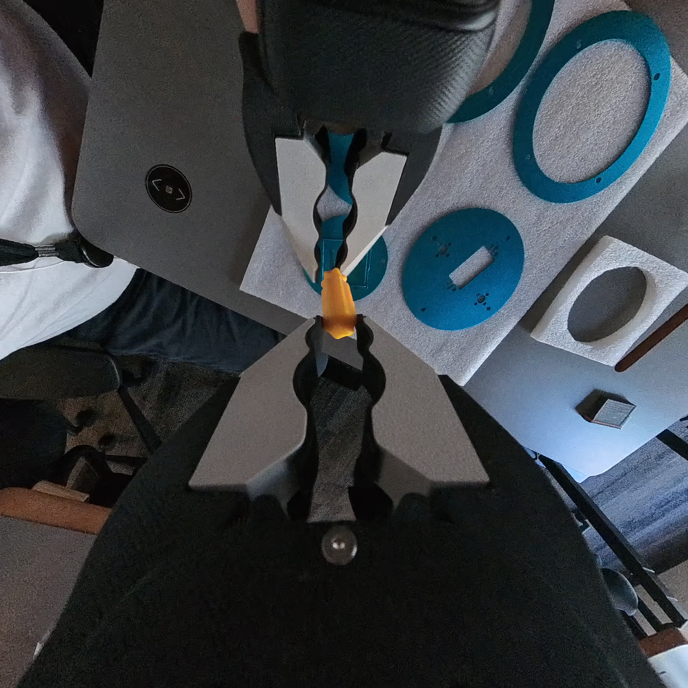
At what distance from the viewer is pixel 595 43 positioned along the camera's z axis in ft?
0.689

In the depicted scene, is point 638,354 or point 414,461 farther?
point 638,354

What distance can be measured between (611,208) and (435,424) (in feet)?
1.070

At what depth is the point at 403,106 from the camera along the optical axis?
0.060 meters

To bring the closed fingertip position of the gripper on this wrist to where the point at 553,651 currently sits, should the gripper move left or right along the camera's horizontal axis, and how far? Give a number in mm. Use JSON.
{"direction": "right", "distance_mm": 30}

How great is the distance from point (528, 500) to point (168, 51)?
1.032 feet

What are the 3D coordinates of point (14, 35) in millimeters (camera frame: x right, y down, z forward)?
(-237, -221, 207)

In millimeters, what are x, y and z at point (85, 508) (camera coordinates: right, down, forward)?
(-313, 199, 350)

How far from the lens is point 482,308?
30.5 centimetres

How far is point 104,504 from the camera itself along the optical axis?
0.776 meters

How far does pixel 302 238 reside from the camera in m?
0.181

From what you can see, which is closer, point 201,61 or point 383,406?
point 383,406

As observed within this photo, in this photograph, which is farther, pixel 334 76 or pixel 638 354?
pixel 638 354

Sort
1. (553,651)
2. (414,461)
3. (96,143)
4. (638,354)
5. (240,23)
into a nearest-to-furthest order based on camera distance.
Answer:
(553,651) → (414,461) → (240,23) → (96,143) → (638,354)

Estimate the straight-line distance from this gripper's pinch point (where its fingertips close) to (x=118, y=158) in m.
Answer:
0.229

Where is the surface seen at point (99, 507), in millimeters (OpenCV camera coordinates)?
(-303, 203, 358)

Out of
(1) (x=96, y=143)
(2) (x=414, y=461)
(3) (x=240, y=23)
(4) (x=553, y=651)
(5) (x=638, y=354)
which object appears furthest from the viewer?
(5) (x=638, y=354)

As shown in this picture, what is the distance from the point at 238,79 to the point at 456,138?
0.558ft

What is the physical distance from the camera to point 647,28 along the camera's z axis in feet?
0.678

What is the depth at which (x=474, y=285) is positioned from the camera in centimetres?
29.2

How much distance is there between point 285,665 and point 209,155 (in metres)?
0.287

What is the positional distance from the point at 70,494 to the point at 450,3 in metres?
0.609

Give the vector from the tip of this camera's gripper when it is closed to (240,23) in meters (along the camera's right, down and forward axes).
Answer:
(-0.068, -0.202, 0.041)

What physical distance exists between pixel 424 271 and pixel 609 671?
0.272 metres

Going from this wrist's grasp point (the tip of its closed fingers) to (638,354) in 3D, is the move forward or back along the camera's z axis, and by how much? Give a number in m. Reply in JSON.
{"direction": "forward", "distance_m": 0.203}

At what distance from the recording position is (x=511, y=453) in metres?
0.070

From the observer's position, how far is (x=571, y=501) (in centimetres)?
171.7
